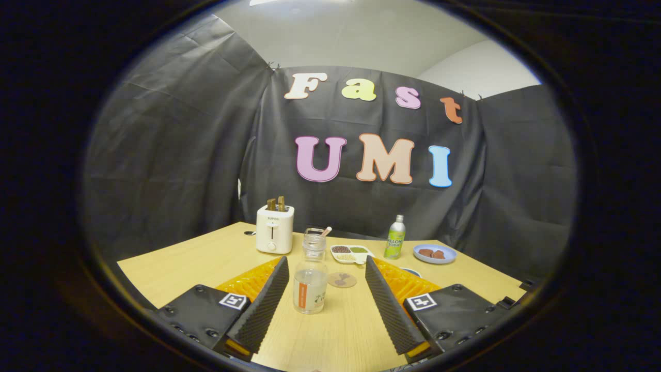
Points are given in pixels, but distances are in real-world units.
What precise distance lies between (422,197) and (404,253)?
0.467 metres

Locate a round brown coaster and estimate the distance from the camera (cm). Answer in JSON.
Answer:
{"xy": [342, 280], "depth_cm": 40.3}

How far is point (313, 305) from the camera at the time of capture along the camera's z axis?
23.5 centimetres

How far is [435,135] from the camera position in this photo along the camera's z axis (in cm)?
91.5

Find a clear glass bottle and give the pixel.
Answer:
(310, 289)

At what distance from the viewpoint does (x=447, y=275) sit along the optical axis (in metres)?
0.403

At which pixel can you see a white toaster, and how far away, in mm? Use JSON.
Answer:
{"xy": [274, 229], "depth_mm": 494}

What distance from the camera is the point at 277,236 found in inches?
19.63

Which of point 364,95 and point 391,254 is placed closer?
point 391,254

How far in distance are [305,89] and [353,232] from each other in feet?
3.557

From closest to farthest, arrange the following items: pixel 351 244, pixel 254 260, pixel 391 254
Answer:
pixel 254 260
pixel 391 254
pixel 351 244

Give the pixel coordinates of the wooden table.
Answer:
(181, 263)

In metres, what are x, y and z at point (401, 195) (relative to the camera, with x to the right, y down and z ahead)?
(0.390, 0.014, 0.931)

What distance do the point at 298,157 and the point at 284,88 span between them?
1.930 ft

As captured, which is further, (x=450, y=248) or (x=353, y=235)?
(x=353, y=235)

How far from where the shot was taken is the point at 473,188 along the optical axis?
34.79 inches

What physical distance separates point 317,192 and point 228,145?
1.972ft

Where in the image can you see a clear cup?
(316, 231)

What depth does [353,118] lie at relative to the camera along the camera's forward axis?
91.2 centimetres

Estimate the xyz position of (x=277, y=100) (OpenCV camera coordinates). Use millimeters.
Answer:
(-359, -669, 873)

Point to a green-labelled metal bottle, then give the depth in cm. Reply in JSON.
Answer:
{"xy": [395, 238], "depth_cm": 55.8}

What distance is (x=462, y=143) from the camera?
35.54 inches

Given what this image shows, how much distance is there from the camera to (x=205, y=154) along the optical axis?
0.633m
